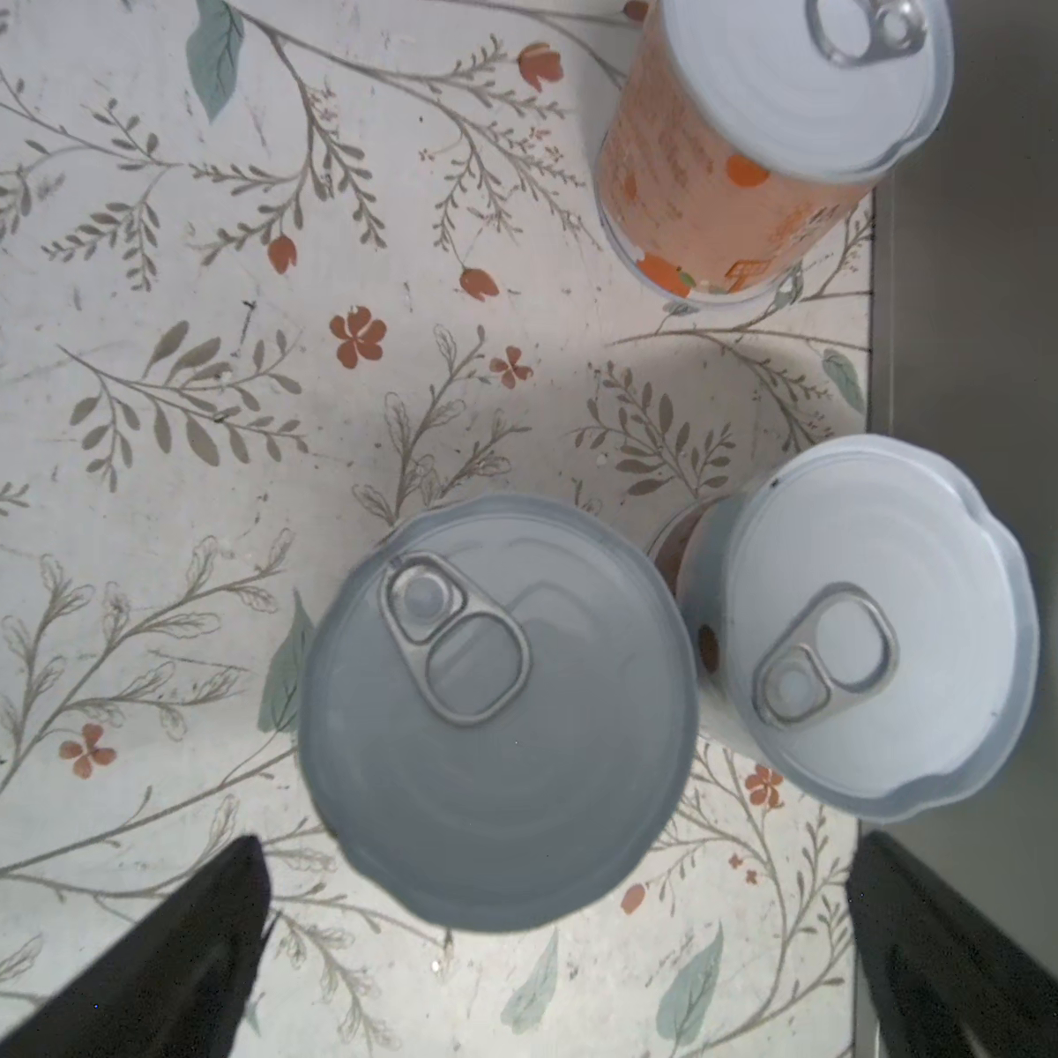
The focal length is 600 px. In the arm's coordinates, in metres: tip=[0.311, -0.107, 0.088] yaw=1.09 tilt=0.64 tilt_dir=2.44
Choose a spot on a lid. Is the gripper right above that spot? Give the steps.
Lid: at (496, 685)
Spot straight below the gripper: (538, 835)
Error right in the image ≈ -0.008 m
Error up in the image ≈ 0.025 m
Image right, in the arm's axes = (cos(yaw), sin(yaw)) = (cos(1.09), sin(1.09)) = (0.462, 0.887)
Image up, in the arm's axes = (-sin(yaw), cos(yaw)) = (-0.887, 0.462)
Move = error right * image right + error up * image up = -0.008 * (0.462, 0.887) + 0.025 * (-0.887, 0.462) = (-0.026, 0.004) m
Target = tip + move = (0.311, -0.107) + (-0.026, 0.004) = (0.285, -0.103) m
Length of the move = sqrt((-0.026)^2 + 0.004^2) = 0.026 m
Lined up (within 0.02 m)? 0.026 >= 0.02, so no
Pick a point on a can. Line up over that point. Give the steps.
Can: at (778, 97)
Spot straight below the gripper: (538, 835)
Error right in the image ≈ 0.055 m
Error up in the image ≈ 0.149 m
Image right, in the arm's axes = (cos(yaw), sin(yaw)) = (cos(1.09), sin(1.09)) = (0.462, 0.887)
Image up, in the arm's axes = (-sin(yaw), cos(yaw)) = (-0.887, 0.462)
Move = error right * image right + error up * image up = 0.055 * (0.462, 0.887) + 0.149 * (-0.887, 0.462) = (-0.107, 0.118) m
Target = tip + move = (0.311, -0.107) + (-0.107, 0.118) = (0.204, 0.011) m
Length of the move = sqrt((-0.107)^2 + 0.118^2) = 0.159 m
Lined up before the move (within 0.02 m)? 0.159 >= 0.02, so no
